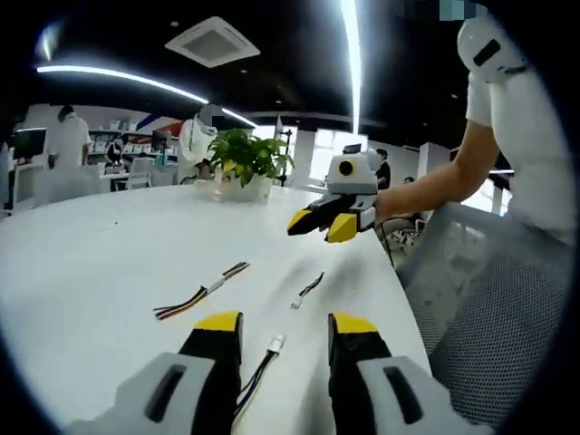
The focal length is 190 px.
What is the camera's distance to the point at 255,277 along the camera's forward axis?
0.822 ft

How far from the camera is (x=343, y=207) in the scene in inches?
11.35

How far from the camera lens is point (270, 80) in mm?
2976

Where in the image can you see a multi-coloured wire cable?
(204,292)

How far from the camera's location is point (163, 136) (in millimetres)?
3179

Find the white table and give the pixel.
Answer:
(109, 245)

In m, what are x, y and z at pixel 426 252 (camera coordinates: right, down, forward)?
(0.252, 0.048, 0.278)

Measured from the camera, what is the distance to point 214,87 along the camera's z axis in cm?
322.0

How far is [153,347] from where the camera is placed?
10.4 centimetres

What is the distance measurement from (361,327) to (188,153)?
1643 mm

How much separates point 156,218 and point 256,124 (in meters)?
6.204

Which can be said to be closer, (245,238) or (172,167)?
(245,238)

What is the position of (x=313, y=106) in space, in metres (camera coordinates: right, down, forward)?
(0.656, -3.057, 4.195)

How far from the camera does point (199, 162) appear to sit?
1.368 metres

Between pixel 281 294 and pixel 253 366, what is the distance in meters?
0.110

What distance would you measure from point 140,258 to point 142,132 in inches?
230.56

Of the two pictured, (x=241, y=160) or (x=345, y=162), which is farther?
(x=241, y=160)

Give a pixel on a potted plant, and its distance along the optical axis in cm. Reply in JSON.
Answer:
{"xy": [240, 159], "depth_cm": 72.1}

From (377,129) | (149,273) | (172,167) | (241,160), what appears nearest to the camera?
(149,273)

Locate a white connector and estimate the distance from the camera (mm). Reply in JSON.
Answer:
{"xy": [275, 343], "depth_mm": 144}

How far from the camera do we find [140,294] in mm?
157

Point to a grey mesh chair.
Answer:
(480, 299)
